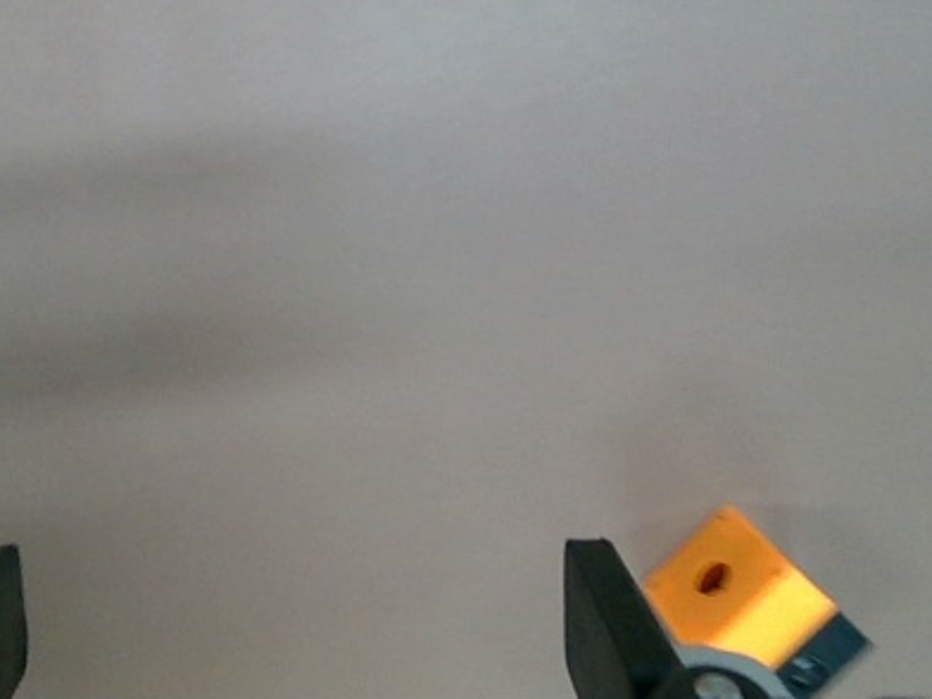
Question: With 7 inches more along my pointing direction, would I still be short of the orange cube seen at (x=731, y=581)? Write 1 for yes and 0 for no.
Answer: 1

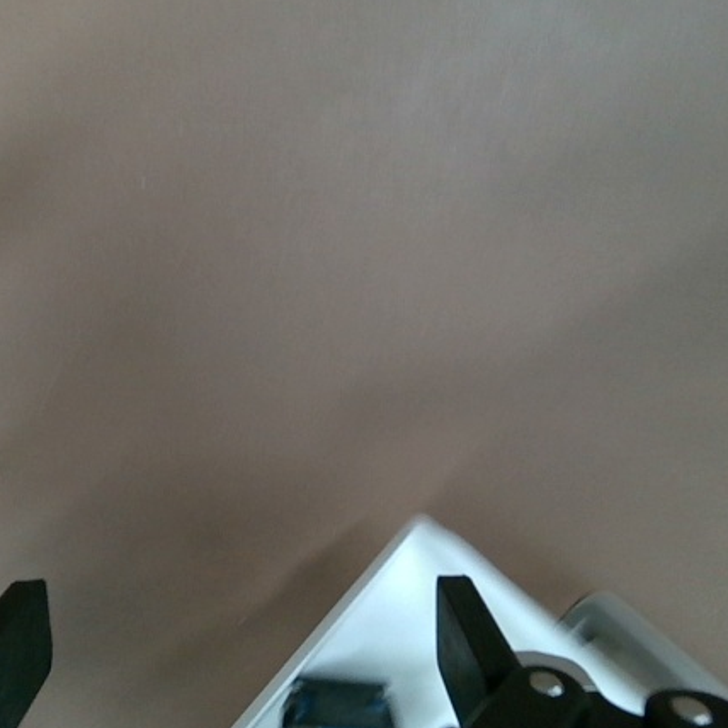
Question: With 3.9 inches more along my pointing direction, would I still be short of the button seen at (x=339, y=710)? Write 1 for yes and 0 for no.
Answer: 0

